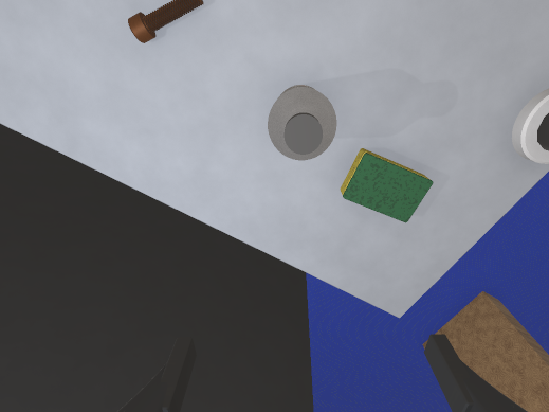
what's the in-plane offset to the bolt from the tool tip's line 13.6 centimetres to the left and 14.5 centimetres up
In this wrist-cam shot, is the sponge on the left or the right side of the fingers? Right
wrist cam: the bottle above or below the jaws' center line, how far 6.1 centimetres up
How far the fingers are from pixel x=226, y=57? Roughly 33.9 centimetres
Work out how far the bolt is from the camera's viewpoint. Roughly 30.8 centimetres
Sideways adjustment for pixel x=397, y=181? 13.2 centimetres to the right
